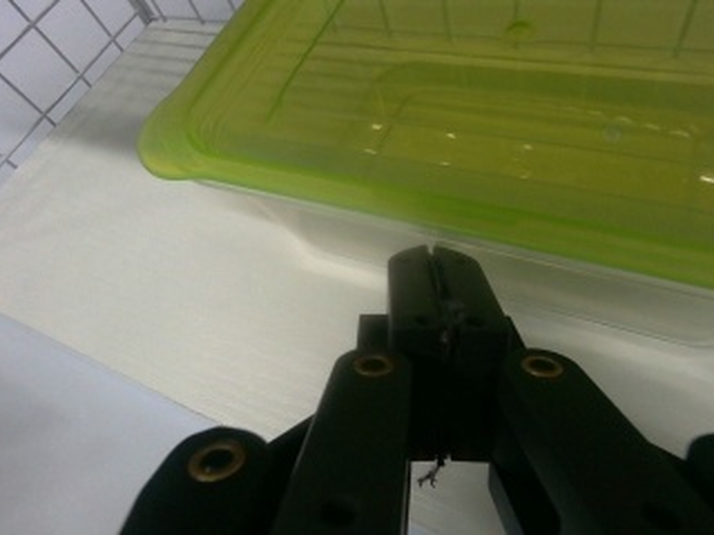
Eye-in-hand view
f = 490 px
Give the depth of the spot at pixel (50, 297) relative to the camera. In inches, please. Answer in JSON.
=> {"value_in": 6.6}
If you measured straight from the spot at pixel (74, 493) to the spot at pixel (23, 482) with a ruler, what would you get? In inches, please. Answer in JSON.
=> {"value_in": 0.8}
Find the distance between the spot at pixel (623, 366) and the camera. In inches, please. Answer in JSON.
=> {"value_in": 4.3}
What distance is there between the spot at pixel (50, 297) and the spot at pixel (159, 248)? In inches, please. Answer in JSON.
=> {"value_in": 1.6}
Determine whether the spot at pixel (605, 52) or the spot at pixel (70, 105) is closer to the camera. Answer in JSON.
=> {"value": "spot at pixel (605, 52)"}
